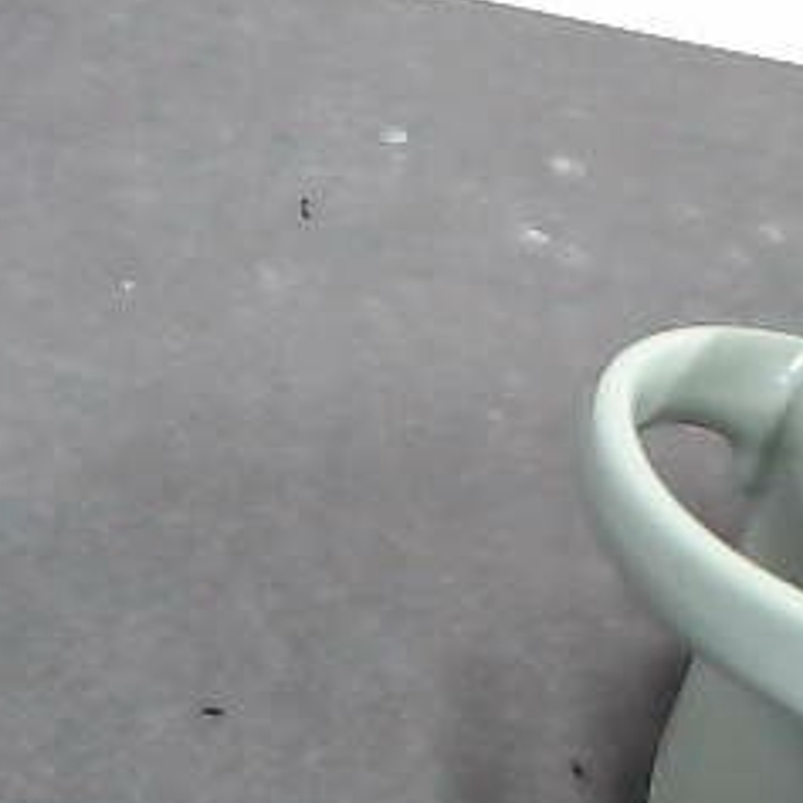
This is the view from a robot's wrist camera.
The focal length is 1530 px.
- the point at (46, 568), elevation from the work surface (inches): 0.0
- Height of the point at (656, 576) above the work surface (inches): 4.6
